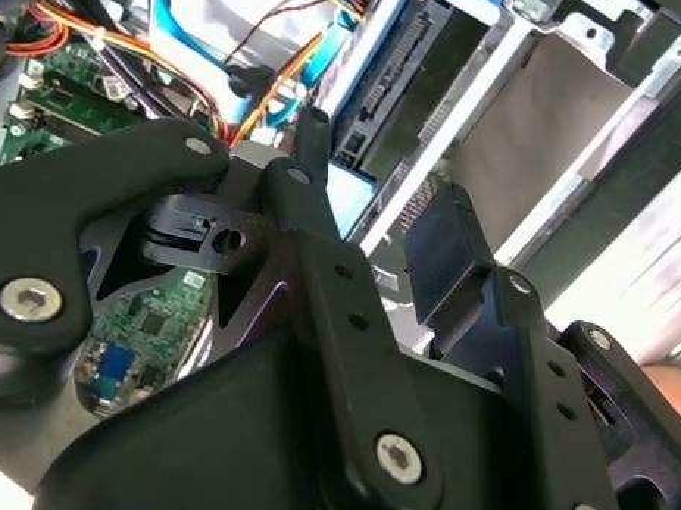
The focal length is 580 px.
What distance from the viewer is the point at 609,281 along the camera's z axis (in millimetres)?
422

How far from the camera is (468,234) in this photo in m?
0.141

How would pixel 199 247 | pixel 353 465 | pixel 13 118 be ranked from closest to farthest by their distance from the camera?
pixel 353 465 < pixel 199 247 < pixel 13 118

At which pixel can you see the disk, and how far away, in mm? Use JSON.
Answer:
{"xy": [409, 72], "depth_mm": 186}

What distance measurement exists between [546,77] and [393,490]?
26.0 centimetres

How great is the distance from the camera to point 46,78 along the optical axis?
32.3 centimetres

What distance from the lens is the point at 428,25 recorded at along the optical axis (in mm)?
178

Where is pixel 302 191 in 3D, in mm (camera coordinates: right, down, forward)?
(-7, -12, 113)

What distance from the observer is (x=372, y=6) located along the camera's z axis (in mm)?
207

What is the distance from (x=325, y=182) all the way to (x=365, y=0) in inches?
5.09

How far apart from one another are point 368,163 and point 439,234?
62 mm

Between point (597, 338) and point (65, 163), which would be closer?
point (65, 163)

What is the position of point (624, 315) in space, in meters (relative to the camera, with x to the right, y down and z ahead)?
(0.212, 0.045, 0.440)

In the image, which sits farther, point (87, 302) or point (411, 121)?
point (411, 121)

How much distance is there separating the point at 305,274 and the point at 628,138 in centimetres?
13.8

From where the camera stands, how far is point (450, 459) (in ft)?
0.260

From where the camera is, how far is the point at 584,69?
239 mm

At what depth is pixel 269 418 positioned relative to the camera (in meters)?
0.072
